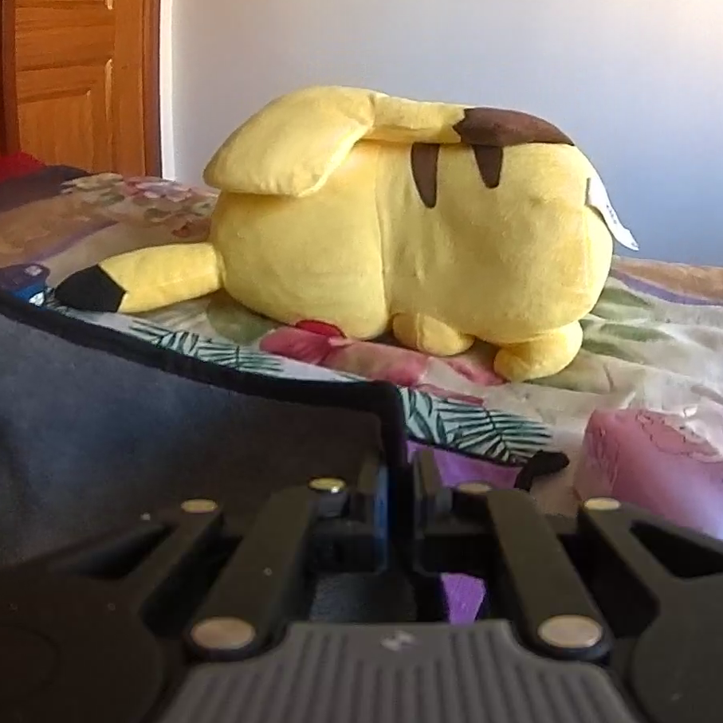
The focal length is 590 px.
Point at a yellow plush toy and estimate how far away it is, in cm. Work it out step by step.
Pixel: (367, 214)
Edges: (336, 326), (375, 92)
Size in the image = √((375 − 336)² + (326 − 92)²) = 237 px
True size ≈ 21.1 cm
Distance = focal length × true size ÷ size in the image = 590 × 21.1 ÷ 237 = 52.5 cm
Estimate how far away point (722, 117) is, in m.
1.179
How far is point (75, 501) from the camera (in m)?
0.173
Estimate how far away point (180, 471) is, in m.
0.166
